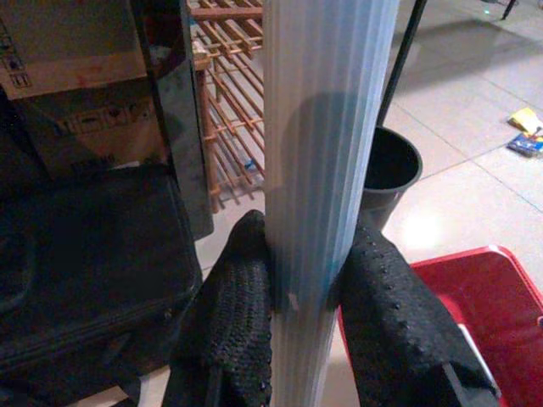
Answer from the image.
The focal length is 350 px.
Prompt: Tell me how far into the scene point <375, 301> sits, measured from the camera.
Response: 6.6 centimeters.

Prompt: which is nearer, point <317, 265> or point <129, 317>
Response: Point <317, 265>.

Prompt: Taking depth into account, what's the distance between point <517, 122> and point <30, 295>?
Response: 167.1 centimeters.

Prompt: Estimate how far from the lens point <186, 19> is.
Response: 55.3 centimeters.

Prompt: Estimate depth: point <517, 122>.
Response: 137.5 centimeters.

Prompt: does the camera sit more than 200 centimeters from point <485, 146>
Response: No.

